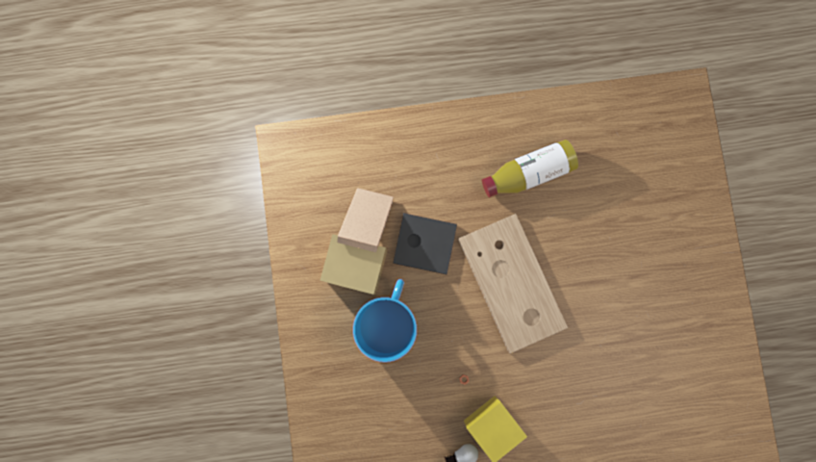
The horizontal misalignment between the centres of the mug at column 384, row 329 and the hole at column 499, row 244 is 21cm.
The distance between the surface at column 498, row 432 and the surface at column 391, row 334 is 21cm.
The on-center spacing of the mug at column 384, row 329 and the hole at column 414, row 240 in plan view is 13cm.
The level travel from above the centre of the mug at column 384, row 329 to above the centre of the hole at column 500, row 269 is 19cm.
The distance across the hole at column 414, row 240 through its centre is 2cm.
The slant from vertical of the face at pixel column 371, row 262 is 90°.
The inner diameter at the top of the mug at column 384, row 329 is 8cm.
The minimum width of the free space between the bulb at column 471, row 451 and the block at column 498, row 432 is 1cm.
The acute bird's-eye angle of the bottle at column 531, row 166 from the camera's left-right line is 22°.
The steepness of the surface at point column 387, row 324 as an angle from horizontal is 0°.
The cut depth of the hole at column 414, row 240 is 1cm.
